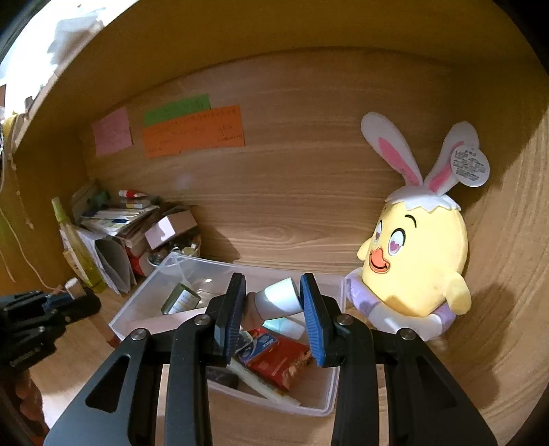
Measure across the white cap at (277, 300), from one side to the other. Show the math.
Actual size ≈ 1.9 cm
Opposite edges: (272, 284), (282, 317)
Apparent size = √((282 − 272)² + (317 − 284)²) = 34 px
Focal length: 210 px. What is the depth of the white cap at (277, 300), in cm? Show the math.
Depth = focal length × actual size / apparent size = 210 × 1.9 / 34 = 11.7 cm
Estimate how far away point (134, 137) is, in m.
0.326
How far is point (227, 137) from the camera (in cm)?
29.7
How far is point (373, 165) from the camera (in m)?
0.268
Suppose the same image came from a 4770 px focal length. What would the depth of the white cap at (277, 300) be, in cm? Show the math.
Depth = focal length × actual size / apparent size = 4770 × 1.9 / 34 = 266.6 cm
